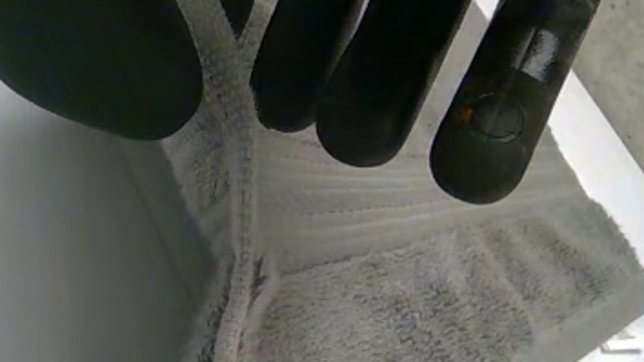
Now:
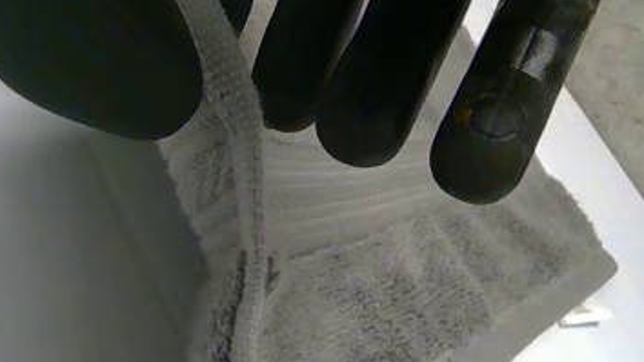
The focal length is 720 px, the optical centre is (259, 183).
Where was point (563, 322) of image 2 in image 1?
[605, 347]
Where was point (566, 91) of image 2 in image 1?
[597, 109]
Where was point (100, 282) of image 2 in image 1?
[141, 309]
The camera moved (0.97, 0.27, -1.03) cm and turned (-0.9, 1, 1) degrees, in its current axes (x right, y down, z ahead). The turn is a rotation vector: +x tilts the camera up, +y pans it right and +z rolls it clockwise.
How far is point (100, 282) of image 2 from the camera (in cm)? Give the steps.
Match in image 1: (141, 309)
Lens distortion: small
With the camera's turn undone = (141, 309) rotated by (0.9, -1, -1) degrees = (131, 300)
Disparity in x = 131 − 100 = 31 px
Pixels from centre = 131 − 259 = -128 px
Depth = (focal length × move right − pixels from centre × move ahead) / disparity = (720 × 0.97 − (-128) × (-1.03)) / 31 = (698.4 − 131.84) / 31 = 566.56 / 31 = 18.3 cm
